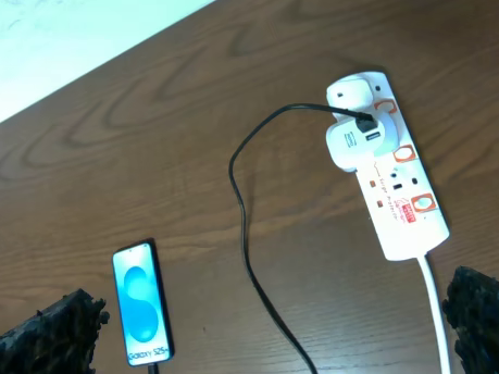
(1) What is the remaining forward travel for the fingers to reach the phone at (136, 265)? A rough figure will do. Reply in plain English.
Solution: The axial distance from the jaws to the phone is 33 cm.
(2) Is the phone right of the gripper or left of it? Reply in plain English.
Solution: To reach the phone, the hand has to go left.
